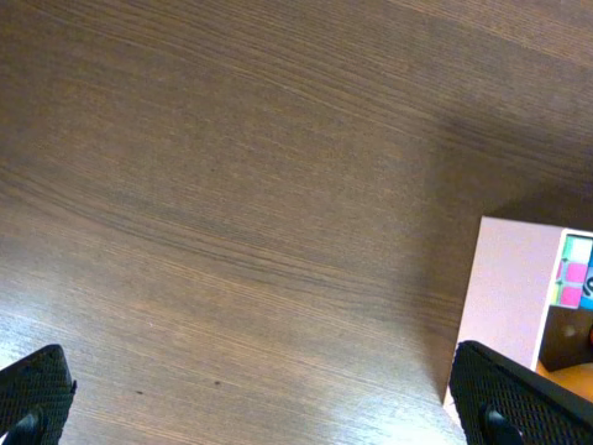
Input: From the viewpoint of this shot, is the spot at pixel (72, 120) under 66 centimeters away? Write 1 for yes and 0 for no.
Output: 1
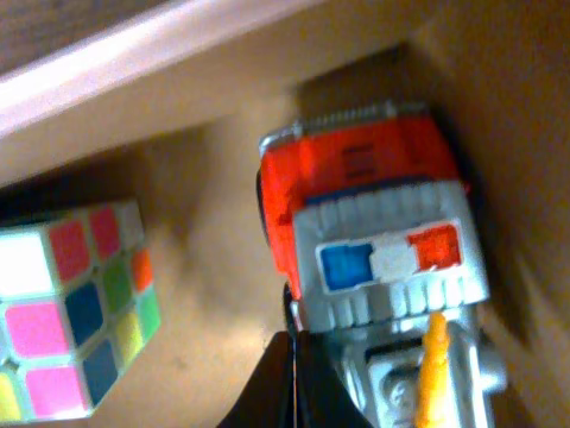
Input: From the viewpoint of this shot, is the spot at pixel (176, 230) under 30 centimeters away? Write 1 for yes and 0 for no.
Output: 1
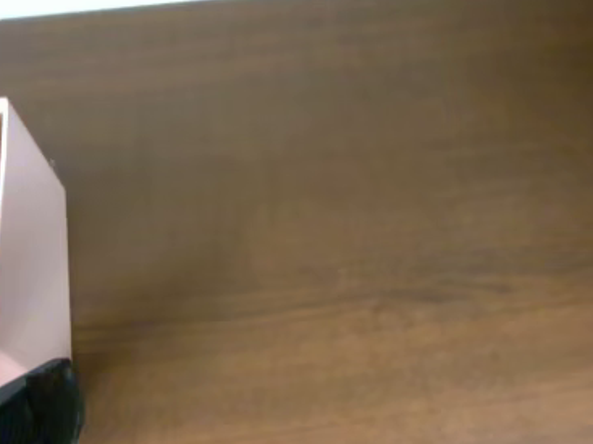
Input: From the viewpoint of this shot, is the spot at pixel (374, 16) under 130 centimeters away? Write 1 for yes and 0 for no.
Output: 1
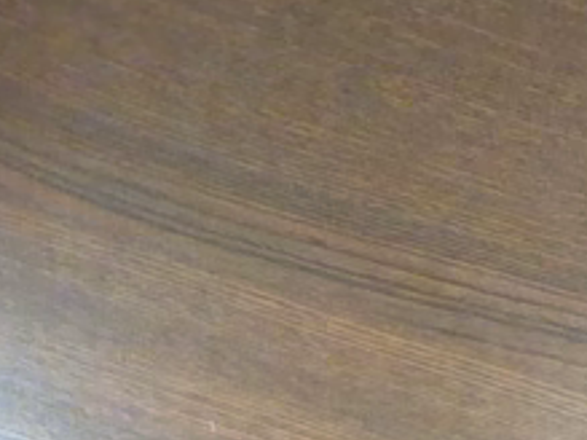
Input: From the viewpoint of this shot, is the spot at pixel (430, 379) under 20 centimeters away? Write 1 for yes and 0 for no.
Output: 0
